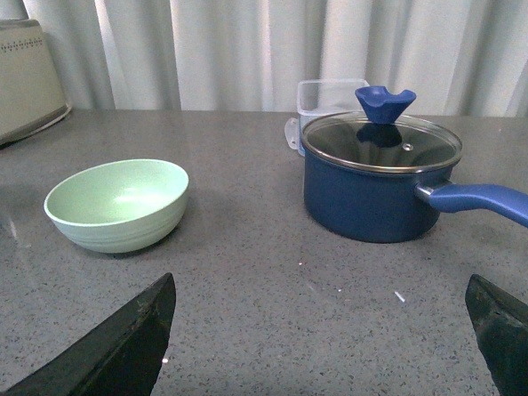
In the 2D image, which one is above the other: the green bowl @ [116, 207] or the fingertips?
the green bowl @ [116, 207]
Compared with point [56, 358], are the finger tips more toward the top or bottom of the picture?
top
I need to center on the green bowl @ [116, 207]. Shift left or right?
left
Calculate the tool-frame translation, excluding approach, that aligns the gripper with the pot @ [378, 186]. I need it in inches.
right: 3.1 in, down: 3.2 in
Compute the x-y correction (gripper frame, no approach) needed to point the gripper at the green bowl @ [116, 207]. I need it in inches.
left: 8.0 in, down: 5.4 in
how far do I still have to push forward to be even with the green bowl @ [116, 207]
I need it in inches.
10.7 in
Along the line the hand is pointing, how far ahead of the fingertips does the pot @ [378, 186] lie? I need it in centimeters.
21.8 cm
